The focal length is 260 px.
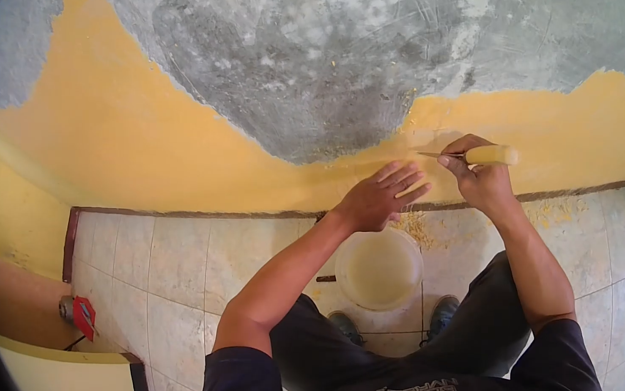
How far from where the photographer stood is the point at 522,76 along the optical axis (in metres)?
0.213

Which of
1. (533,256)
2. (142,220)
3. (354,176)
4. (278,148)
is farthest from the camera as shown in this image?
(142,220)

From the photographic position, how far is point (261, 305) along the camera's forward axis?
34.2cm

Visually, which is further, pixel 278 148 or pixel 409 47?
pixel 278 148

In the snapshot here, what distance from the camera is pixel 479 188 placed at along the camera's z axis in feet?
0.884

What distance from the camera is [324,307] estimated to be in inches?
30.16

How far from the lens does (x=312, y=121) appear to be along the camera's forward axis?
365 millimetres

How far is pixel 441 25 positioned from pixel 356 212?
1.018 feet

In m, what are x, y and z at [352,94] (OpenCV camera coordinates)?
(0.047, -0.125, 0.303)

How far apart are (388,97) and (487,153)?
14.3 centimetres

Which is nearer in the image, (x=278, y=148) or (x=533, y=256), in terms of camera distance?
(x=533, y=256)

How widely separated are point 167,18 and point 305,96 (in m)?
0.198

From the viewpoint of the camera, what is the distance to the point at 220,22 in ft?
0.671

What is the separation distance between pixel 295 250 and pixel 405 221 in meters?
0.488

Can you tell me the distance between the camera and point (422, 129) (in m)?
0.357

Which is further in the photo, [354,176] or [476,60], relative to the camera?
[354,176]

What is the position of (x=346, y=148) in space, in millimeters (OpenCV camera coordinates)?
(57, -79, 432)

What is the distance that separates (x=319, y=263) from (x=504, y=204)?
0.285 meters

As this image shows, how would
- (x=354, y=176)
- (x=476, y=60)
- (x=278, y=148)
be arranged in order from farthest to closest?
(x=354, y=176) → (x=278, y=148) → (x=476, y=60)

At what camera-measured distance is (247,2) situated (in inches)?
7.27

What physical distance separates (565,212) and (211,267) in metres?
1.360

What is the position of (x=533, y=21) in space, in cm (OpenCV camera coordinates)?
(21.0, -17.1, 14.1)

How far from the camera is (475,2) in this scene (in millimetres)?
149
